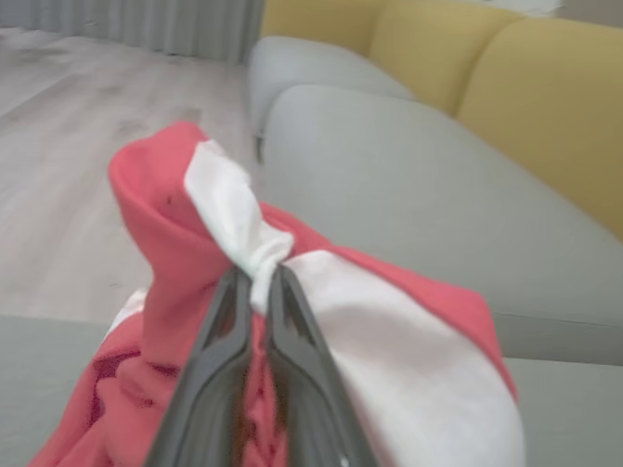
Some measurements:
How far is the spot at (95, 121) from where the picture was taken? Use feet. Format: JSON Answer: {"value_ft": 5.7}
distance the spot at (95, 121) and the spot at (372, 9)
Use feet. Format: JSON Answer: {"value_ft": 5.3}
Do you think the spot at (298, 33) or the spot at (440, 228) is closer to the camera? Format: JSON Answer: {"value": "spot at (440, 228)"}
Between the spot at (514, 297) and the spot at (372, 9), which is further from where the shot was taken? Format: JSON Answer: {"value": "spot at (372, 9)"}
